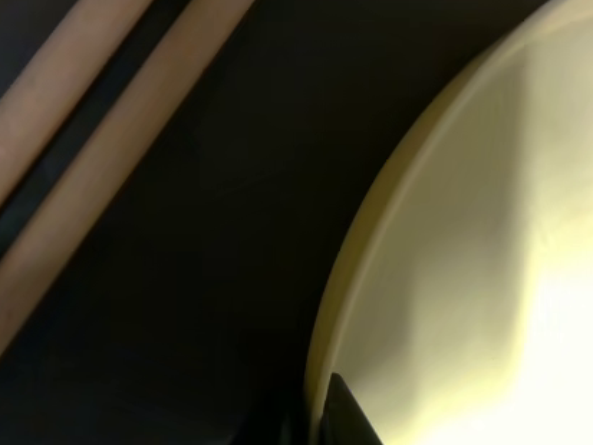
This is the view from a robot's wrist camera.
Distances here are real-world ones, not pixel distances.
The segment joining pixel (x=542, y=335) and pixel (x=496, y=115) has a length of 2.5 inches.
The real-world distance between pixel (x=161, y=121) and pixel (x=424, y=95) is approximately 2.1 inches.
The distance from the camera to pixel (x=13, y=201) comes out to 2.7 inches.
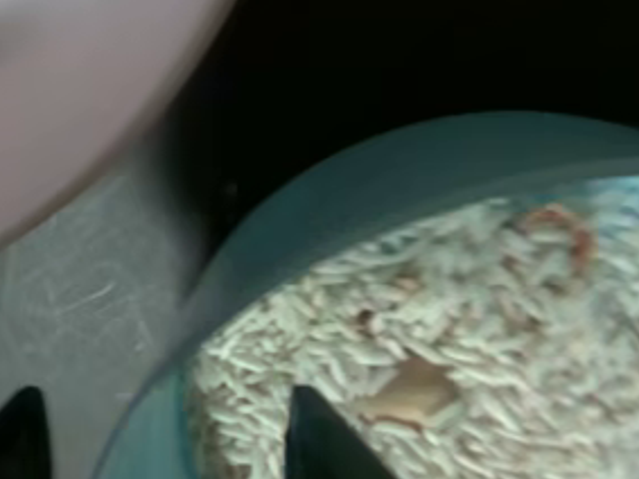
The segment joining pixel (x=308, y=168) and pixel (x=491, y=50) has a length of 1.3 inches.
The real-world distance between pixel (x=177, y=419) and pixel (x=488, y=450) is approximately 2.0 inches.
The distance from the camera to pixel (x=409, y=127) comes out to 4.6 inches.
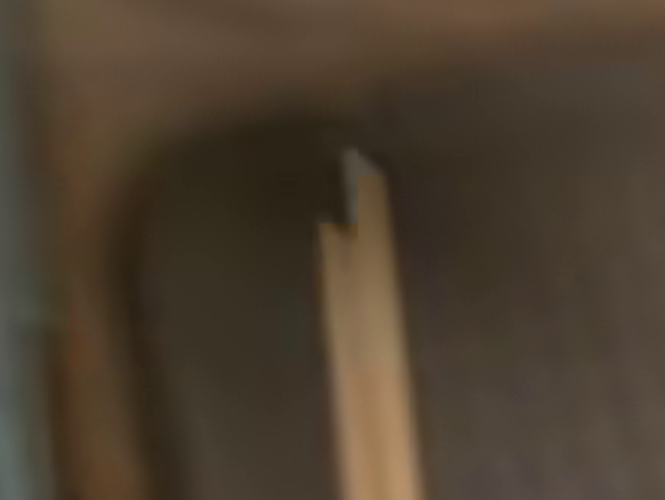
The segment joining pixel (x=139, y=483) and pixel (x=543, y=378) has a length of 4.9 inches.
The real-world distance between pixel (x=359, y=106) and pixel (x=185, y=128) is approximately 2.2 inches.
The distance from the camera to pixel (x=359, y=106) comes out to 13.0 inches.
